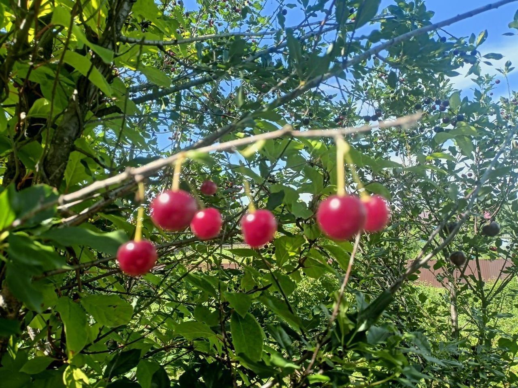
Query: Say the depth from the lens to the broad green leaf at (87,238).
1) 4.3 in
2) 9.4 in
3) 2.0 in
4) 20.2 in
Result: 2)
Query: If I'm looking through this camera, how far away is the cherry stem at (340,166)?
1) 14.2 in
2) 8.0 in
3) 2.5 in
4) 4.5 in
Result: 2)
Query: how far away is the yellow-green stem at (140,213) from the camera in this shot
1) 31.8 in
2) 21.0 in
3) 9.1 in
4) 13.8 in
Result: 3)
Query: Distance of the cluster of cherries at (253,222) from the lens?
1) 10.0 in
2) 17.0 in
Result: 1)
